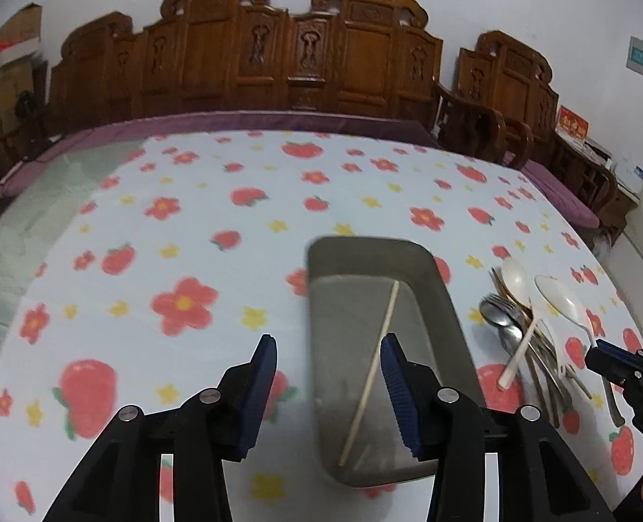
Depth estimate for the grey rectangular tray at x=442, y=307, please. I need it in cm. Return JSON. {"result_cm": 23}
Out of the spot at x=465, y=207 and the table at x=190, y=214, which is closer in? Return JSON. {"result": "table at x=190, y=214"}
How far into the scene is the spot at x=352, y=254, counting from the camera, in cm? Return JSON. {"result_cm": 28}
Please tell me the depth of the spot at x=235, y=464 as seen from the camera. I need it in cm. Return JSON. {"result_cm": 16}
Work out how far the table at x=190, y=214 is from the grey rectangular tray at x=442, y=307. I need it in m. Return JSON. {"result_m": 0.33}
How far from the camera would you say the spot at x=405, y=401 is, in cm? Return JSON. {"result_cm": 8}
